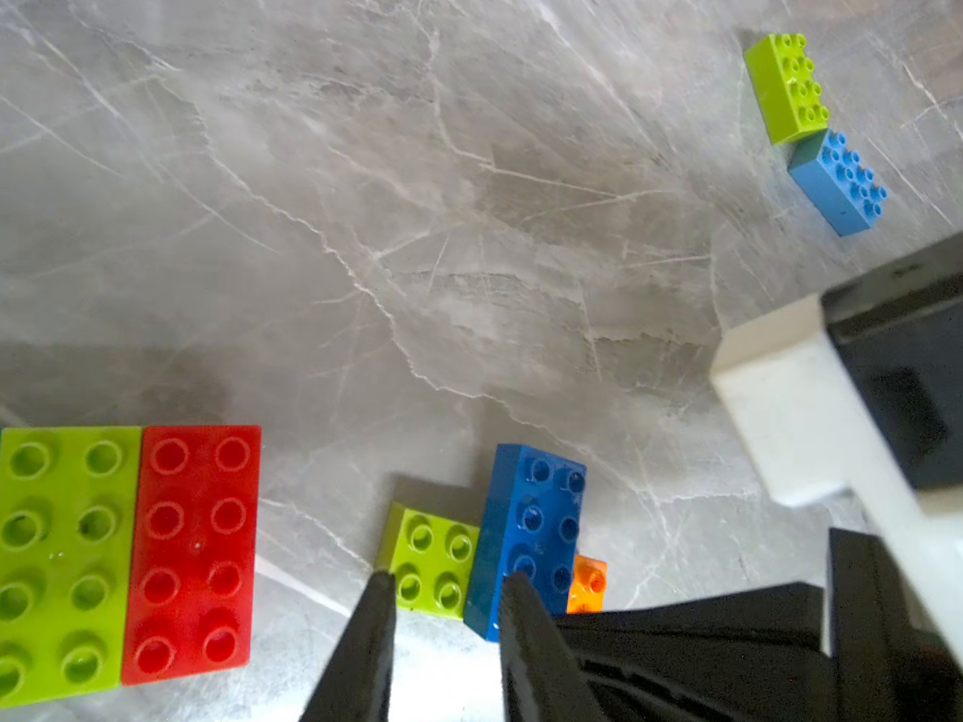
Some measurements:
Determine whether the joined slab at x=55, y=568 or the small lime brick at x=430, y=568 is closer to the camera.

joined slab

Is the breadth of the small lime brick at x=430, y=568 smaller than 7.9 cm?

yes

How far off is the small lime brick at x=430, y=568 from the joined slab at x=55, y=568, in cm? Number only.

11.3

